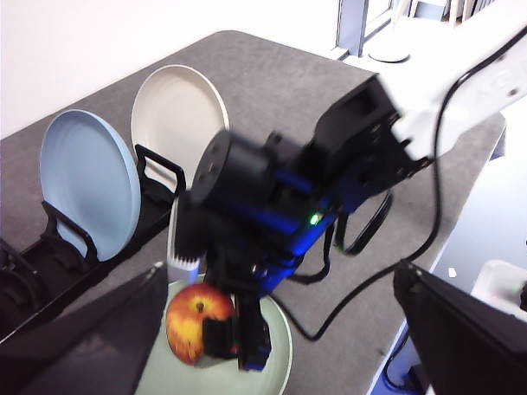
Q1. Relative to the claw's center line in the wrist camera, how far up or down is the green plate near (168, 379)?
Options: 27.3 cm down | 27.3 cm up
A1. 27.3 cm down

Q2. Relative to the claw's center line in the wrist camera, how far up or down is the apple?
Options: 12.0 cm down | 12.0 cm up
A2. 12.0 cm down

Q3. Quick one: lateral offset from the jaws to the green plate?
Options: 12.8 cm left | 12.8 cm right
A3. 12.8 cm left

Q4. Along the tool's pointing axis, how far past the tip is the apple?
Options: 62.3 cm | 16.1 cm | 31.6 cm | 8.2 cm
A4. 16.1 cm

Q5. Does the apple lie on the left-hand or right-hand side of the gripper?
Options: right | left
A5. left

Q6. Estimate how much forward motion is left before the fingertips draw even with the green plate.
Options: 23.2 cm | 8.3 cm | 38.7 cm | 13.9 cm
A6. 23.2 cm

